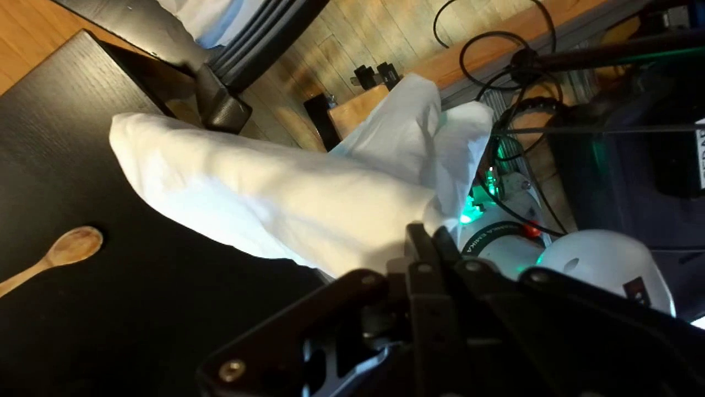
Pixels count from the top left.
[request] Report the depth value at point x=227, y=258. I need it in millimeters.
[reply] 671
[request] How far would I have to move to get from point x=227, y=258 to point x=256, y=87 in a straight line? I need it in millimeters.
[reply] 834
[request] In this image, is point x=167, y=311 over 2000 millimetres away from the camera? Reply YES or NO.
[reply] NO
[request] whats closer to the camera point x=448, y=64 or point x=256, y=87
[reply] point x=448, y=64
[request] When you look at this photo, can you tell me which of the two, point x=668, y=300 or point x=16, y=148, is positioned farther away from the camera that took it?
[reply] point x=16, y=148
